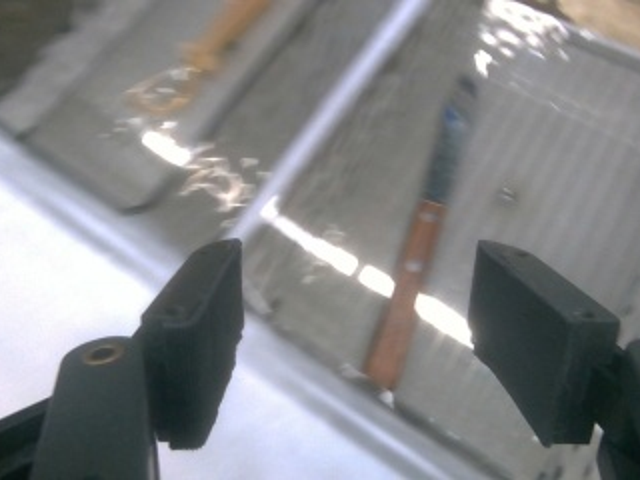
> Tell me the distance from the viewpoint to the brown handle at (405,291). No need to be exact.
The brown handle at (405,291) sits about 23 cm away.
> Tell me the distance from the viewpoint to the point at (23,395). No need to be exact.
The point at (23,395) sits about 22 cm away.
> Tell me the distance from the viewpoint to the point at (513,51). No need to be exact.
The point at (513,51) sits about 27 cm away.
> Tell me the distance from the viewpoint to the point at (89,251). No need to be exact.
The point at (89,251) sits about 24 cm away.
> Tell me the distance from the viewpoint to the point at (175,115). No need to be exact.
The point at (175,115) sits about 27 cm away.
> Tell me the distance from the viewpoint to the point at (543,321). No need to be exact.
The point at (543,321) sits about 7 cm away.
